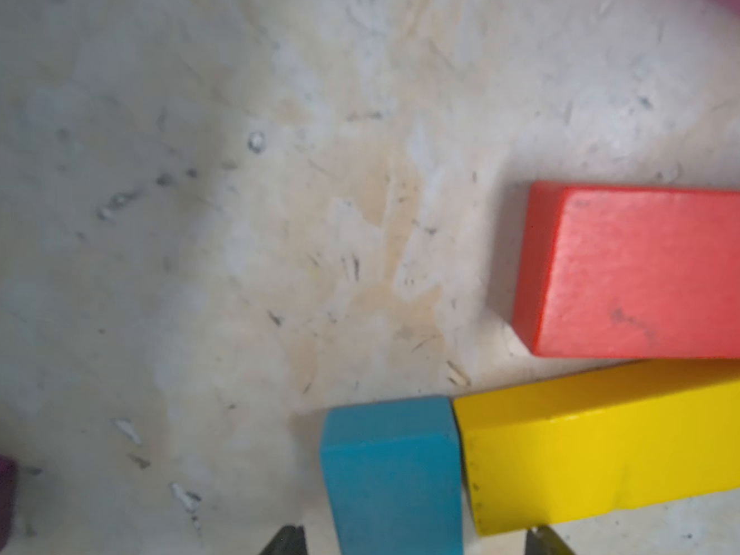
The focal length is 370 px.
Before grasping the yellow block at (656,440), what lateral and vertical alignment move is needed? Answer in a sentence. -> For a straight-on approach to the yellow block at (656,440), shift the end effector 5.3 cm right and 3.1 cm up.
